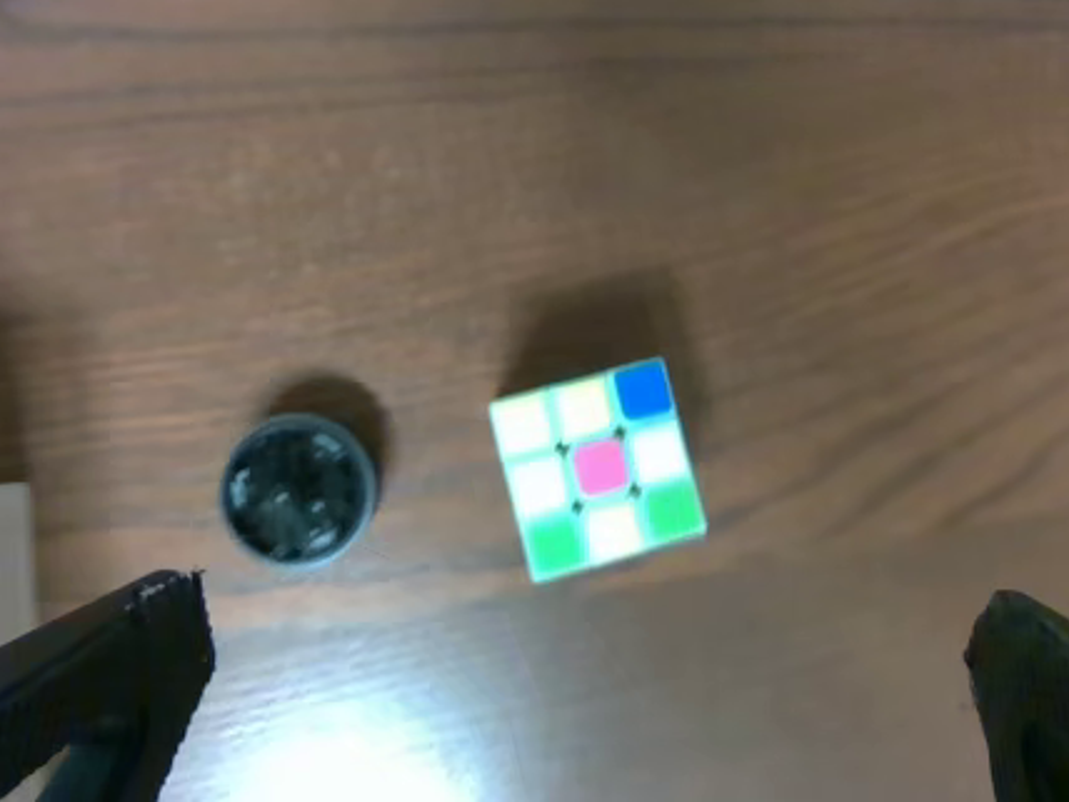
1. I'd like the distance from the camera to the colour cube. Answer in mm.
248
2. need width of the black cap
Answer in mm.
51
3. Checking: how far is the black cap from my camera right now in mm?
273
